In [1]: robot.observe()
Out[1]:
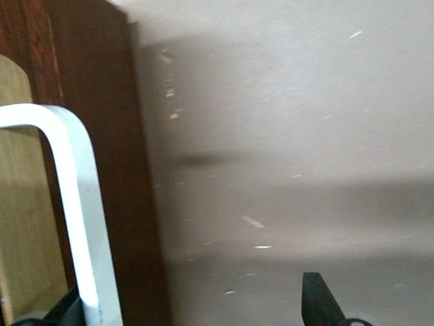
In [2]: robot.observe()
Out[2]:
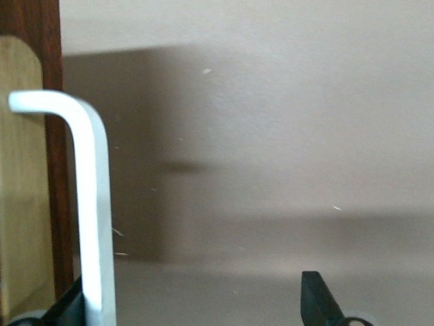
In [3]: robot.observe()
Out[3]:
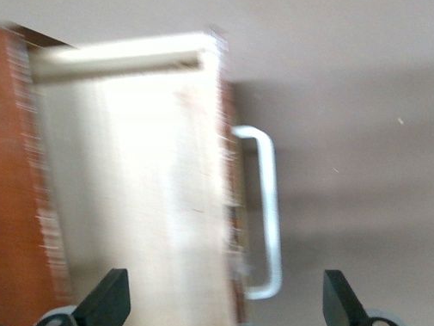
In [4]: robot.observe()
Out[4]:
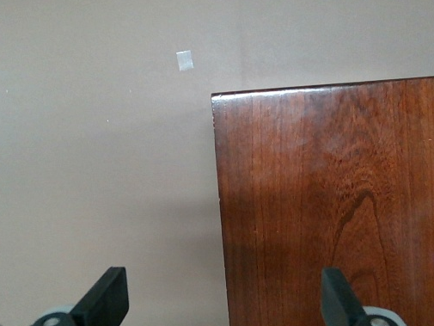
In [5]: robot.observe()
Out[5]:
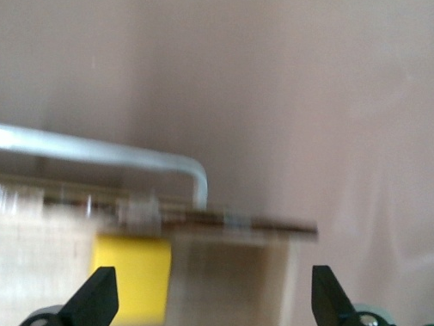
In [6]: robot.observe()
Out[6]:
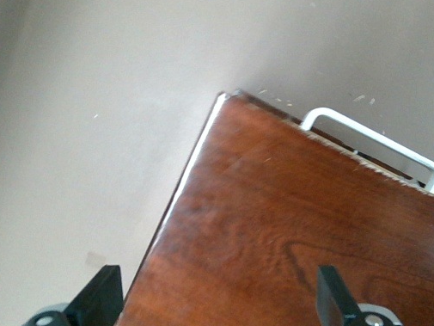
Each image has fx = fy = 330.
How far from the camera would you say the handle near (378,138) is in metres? 0.347 m
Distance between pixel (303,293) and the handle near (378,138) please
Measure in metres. 0.178 m
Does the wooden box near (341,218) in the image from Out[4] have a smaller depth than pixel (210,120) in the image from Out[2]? no
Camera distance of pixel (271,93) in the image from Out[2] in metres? 0.246 m
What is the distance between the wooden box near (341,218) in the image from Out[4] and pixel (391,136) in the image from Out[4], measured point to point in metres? 0.098 m
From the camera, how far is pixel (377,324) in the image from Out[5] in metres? 0.100 m
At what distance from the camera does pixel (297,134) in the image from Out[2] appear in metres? 0.245 m
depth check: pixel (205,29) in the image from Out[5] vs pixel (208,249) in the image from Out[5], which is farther pixel (205,29) in the image from Out[5]
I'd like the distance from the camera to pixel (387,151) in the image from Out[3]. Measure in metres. 0.433 m
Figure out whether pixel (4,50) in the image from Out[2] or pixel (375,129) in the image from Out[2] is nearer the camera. pixel (4,50) in the image from Out[2]
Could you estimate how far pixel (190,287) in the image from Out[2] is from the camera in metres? 0.268 m
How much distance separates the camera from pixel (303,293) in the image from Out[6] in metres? 0.313 m
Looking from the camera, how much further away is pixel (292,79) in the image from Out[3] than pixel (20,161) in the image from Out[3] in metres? 0.169 m
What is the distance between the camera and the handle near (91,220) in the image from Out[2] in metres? 0.118 m
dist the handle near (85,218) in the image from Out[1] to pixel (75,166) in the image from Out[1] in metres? 0.019 m
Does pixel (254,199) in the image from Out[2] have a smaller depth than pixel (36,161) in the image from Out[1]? no
